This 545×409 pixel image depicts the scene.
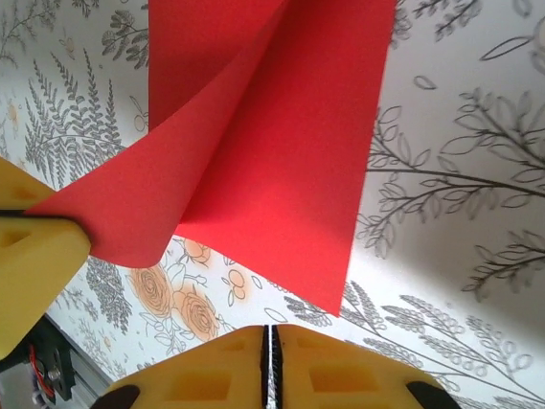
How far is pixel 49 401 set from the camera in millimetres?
430

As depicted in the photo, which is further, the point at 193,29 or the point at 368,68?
the point at 193,29

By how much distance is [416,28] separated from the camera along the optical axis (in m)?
0.091

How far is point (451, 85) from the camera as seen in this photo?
0.090 meters

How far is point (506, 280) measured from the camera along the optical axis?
93 millimetres

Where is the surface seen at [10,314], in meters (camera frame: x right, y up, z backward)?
(-0.066, -0.028, -0.092)

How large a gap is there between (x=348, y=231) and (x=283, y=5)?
0.071m

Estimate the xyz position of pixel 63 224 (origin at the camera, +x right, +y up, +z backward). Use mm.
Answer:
(-54, -5, -96)

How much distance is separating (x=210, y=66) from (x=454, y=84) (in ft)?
0.280

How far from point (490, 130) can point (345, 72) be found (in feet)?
0.132

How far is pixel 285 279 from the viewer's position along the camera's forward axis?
141 millimetres

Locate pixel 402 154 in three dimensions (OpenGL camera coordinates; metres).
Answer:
(0.035, 0.014, -0.102)

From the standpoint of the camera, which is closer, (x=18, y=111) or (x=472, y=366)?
(x=472, y=366)

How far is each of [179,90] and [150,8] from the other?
3.7 cm

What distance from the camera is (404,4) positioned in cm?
9.2

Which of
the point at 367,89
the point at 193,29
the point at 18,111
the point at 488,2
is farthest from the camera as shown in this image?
the point at 18,111

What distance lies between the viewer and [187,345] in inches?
7.90

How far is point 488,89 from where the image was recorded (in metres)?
0.085

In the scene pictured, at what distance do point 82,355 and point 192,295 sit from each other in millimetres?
205

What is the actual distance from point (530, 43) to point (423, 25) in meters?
0.023

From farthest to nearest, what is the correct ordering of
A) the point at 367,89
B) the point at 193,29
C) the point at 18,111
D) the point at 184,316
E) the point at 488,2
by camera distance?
the point at 18,111 → the point at 184,316 → the point at 193,29 → the point at 367,89 → the point at 488,2

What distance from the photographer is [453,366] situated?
0.353 feet

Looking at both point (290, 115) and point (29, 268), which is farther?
point (290, 115)
